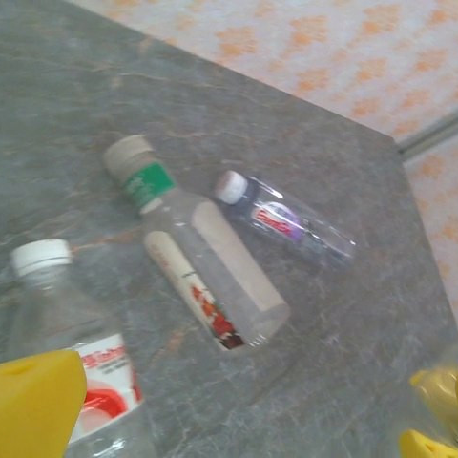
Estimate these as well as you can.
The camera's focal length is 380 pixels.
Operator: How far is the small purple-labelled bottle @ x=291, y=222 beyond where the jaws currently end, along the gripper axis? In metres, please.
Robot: Counting only the direction the gripper points, the small purple-labelled bottle @ x=291, y=222 is ahead of the jaw tips by 0.293 metres.
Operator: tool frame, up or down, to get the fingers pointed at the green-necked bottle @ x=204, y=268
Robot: In gripper coordinates, the vertical direction toward the green-necked bottle @ x=204, y=268 is down.
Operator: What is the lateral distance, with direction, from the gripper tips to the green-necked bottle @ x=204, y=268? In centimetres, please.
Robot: The sideways correction needed to align the end effector with the green-necked bottle @ x=204, y=268 is 5.2 centimetres to the left.
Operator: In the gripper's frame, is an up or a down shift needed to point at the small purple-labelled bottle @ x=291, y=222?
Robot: For pointing at the small purple-labelled bottle @ x=291, y=222, the required vertical shift in the end effector's frame is down.
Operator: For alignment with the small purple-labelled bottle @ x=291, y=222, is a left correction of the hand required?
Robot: Nope.
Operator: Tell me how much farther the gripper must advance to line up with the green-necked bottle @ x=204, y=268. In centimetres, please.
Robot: For the fingertips to be even with the green-necked bottle @ x=204, y=268, the arm must advance 18.6 centimetres.
